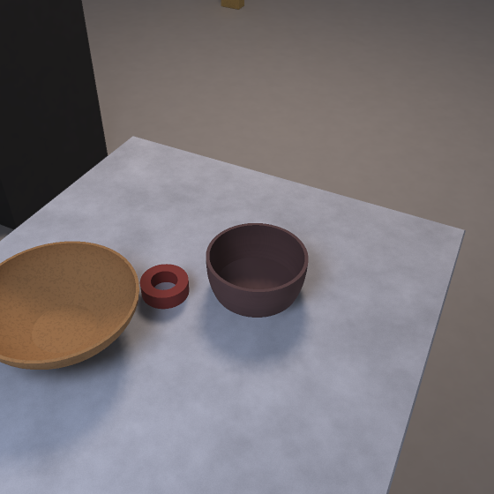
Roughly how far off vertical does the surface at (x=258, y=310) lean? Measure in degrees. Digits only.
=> 13
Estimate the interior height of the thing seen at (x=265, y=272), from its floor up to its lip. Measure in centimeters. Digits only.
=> 5
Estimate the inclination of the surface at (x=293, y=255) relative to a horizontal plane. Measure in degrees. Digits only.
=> 83
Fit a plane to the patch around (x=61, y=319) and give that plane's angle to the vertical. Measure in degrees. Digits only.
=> 90
